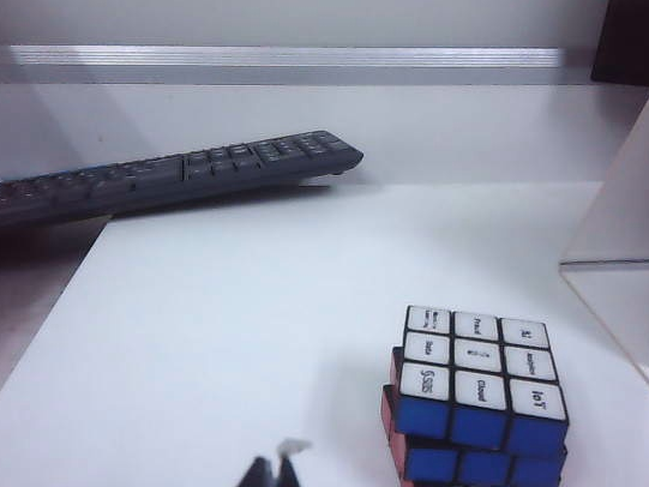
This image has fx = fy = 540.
| sensor-to-spot at pixel x=94, y=311 distance | 32.6cm. |
| nearest to cam (the spot at pixel x=41, y=403|the black keyboard @ x=150, y=179) | The spot at pixel x=41, y=403. |
| measured depth of the spot at pixel x=425, y=341 | 21.7cm. |
| lens-to-spot at pixel x=132, y=395 distance | 26.3cm. |
| farther target (the spot at pixel x=390, y=126, the spot at pixel x=32, y=322) | The spot at pixel x=390, y=126. |
| distance camera to the spot at pixel x=562, y=366 | 28.9cm. |
